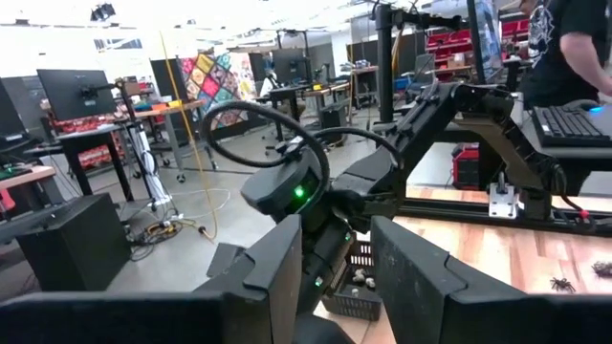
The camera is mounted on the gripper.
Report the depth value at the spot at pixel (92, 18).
about 451.9 cm
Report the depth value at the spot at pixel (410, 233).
about 8.9 cm
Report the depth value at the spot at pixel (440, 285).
about 6.2 cm
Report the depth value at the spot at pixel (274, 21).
about 535.1 cm
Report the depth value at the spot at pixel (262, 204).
about 27.5 cm
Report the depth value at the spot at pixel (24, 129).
about 257.1 cm
